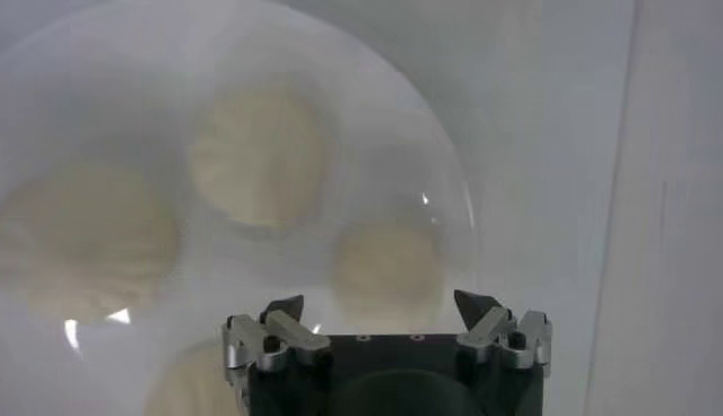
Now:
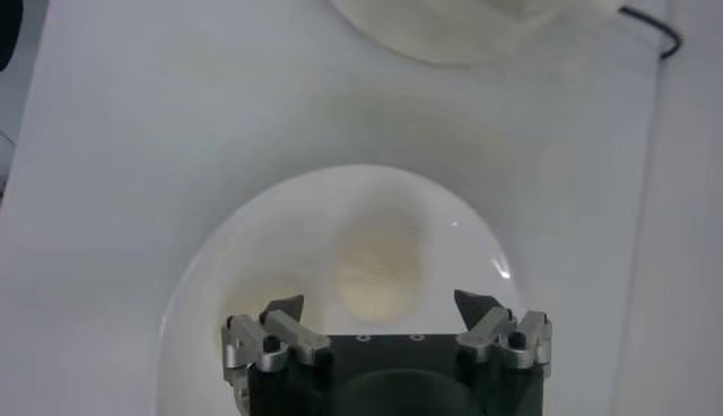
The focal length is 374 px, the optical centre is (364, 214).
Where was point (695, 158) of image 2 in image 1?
[693, 24]
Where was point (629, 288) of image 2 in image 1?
[613, 189]
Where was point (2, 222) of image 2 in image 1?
out of view
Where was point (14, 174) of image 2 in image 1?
out of view
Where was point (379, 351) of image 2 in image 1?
on the gripper
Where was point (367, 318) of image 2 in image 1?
[255, 226]
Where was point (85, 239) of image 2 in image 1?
out of view
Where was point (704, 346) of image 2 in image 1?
[698, 257]
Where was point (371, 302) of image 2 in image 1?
[258, 204]
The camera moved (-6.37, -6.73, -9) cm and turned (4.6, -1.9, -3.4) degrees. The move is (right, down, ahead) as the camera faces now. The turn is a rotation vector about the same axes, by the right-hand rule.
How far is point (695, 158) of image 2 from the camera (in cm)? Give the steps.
Match in image 1: (693, 24)
Lens distortion: small
Without the rotation = (693, 24) rotated by (-4.6, 1.9, 3.4) degrees = (713, 75)
Disparity in y = 75 − 158 = -83 px
Pixels from centre = 75 − 214 = -139 px
Depth = (focal length × move down − pixels from centre × move ahead) / disparity = (374 × (-6.73) − (-139) × (-9)) / (-83) = (-2517.02 − 1251) / (-83) = -3768.02 / (-83) = 45.4 cm
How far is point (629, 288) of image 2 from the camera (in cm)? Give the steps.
Match in image 1: (613, 189)
Lens distortion: small
Without the rotation = (613, 189) rotated by (-4.6, 1.9, 3.4) degrees = (631, 234)
Disparity in y = 234 − 288 = -54 px
Pixels from centre = 234 − 214 = 20 px
Depth = (focal length × move down − pixels from centre × move ahead) / disparity = (374 × (-6.73) − 20 × (-9)) / (-54) = (-2517.02 − (-180)) / (-54) = -2337.02 / (-54) = 43.3 cm
